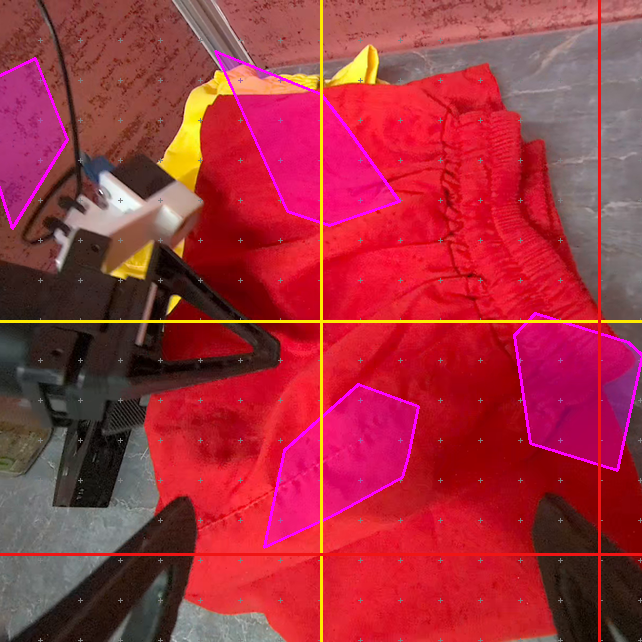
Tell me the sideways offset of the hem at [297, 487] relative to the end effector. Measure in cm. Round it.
Left 3 cm.

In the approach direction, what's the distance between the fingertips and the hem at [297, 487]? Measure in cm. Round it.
Around 7 cm.

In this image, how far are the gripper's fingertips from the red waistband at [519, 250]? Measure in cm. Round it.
Around 17 cm.

